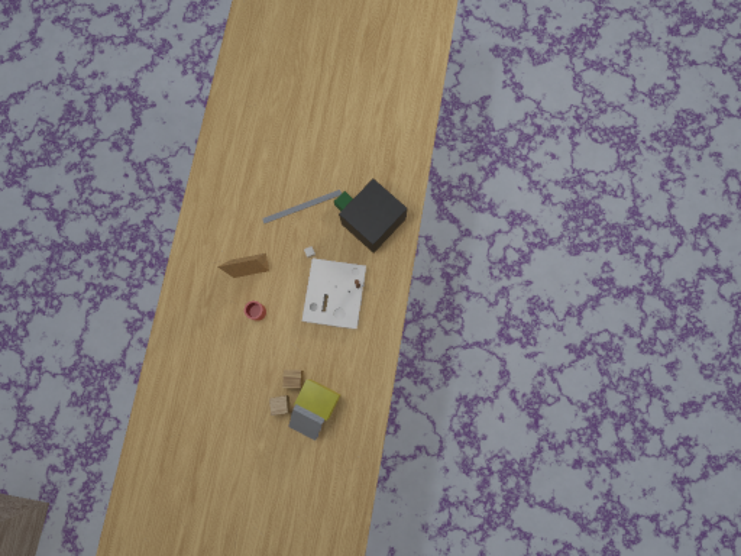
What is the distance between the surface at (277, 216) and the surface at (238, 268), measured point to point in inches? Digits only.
6.7
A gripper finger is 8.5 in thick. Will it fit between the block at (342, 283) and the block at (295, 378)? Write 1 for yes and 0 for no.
0
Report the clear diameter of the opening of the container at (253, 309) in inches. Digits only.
1.3
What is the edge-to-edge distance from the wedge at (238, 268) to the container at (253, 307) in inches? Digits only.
2.6
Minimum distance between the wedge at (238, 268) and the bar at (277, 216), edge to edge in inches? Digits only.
2.7
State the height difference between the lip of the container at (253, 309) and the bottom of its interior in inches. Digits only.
1.4
